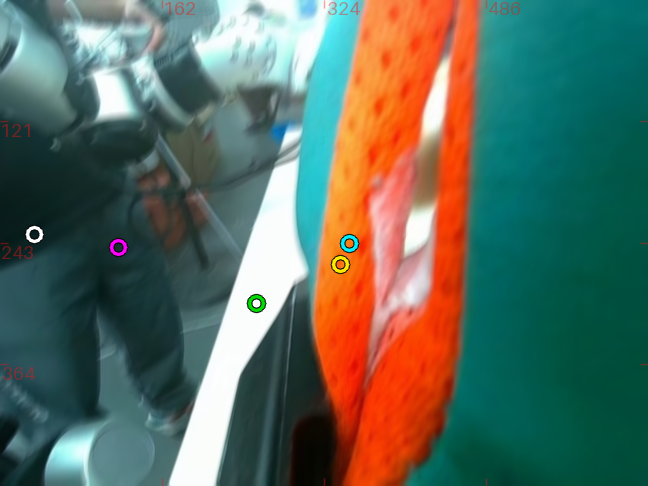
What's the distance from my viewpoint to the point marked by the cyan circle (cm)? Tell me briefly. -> The point marked by the cyan circle sits about 5.7 cm away.
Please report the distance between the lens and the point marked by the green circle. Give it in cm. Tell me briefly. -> Roughly 33.5 cm from the viewpoint.
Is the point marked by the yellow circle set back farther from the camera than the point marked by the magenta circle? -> No.
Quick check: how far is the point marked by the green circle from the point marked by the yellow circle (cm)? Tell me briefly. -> It comes to 28.7 cm.
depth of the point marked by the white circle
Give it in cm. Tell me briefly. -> The camera is 54.9 cm from the point marked by the white circle.
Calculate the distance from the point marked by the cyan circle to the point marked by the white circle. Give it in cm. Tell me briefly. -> Somewhere around 63.4 cm.
